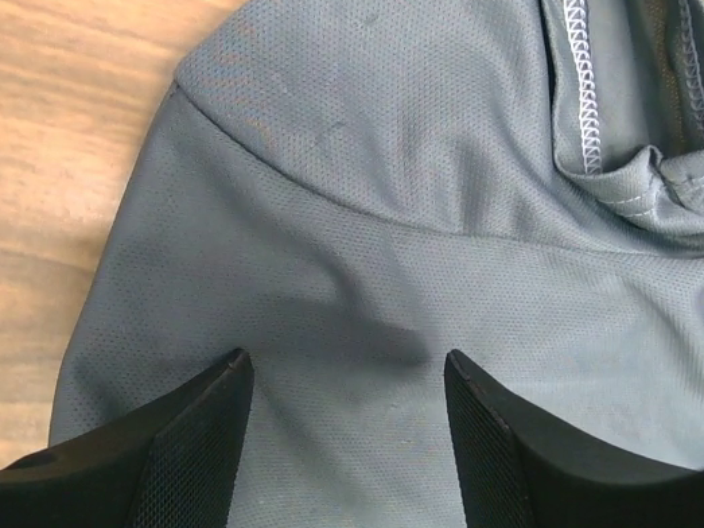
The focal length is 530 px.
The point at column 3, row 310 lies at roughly 0.134 m from the camera.
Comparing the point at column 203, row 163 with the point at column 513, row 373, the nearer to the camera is the point at column 203, row 163.
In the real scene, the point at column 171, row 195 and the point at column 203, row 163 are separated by 0.012 m, point to point.
